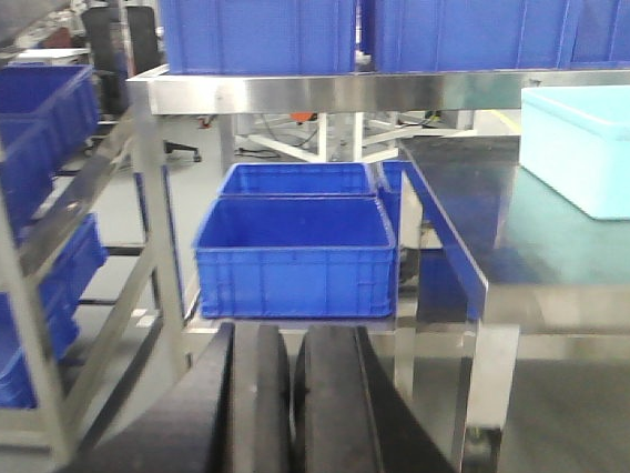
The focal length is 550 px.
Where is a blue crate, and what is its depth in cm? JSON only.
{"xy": [214, 36], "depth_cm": 91.0}
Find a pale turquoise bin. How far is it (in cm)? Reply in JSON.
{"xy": [581, 132], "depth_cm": 59.5}
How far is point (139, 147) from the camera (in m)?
0.94
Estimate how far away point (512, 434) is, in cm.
129.5
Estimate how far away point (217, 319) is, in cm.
115.1
